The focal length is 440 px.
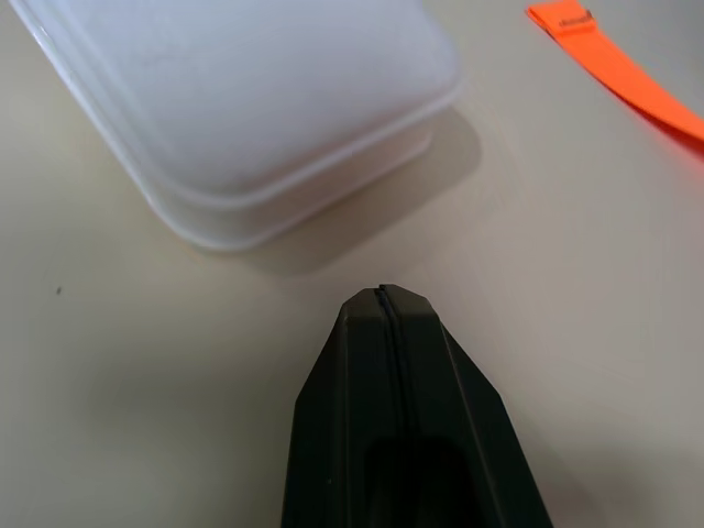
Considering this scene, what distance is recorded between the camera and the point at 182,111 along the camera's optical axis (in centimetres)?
8.5

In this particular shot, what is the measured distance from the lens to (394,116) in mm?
104

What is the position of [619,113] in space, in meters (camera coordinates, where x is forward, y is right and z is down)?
(0.156, 0.100, -0.055)

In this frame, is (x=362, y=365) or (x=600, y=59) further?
(x=600, y=59)

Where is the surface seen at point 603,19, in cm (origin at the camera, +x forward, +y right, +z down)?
(17.7, 10.6, -10.1)

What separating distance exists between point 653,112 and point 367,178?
0.122 metres

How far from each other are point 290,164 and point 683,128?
0.505 ft

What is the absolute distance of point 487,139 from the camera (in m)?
0.132

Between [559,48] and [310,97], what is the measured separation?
0.125 metres

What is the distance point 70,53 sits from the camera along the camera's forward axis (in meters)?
0.088

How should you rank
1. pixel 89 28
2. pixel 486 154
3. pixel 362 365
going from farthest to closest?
pixel 486 154, pixel 89 28, pixel 362 365

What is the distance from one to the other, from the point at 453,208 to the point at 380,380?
0.069m

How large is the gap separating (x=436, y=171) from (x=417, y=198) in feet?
0.038

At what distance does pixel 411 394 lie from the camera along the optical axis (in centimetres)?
6.0

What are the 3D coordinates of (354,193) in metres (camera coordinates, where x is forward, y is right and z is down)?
(0.112, 0.002, -0.018)

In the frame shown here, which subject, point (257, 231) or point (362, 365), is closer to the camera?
point (362, 365)

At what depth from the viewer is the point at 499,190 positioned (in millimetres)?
124

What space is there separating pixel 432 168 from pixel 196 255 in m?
0.068

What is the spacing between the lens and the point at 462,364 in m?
0.068

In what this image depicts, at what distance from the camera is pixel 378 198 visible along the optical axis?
0.375ft

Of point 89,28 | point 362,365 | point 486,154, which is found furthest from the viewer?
point 486,154

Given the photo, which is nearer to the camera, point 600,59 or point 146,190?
point 146,190

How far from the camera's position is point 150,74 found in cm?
8.5
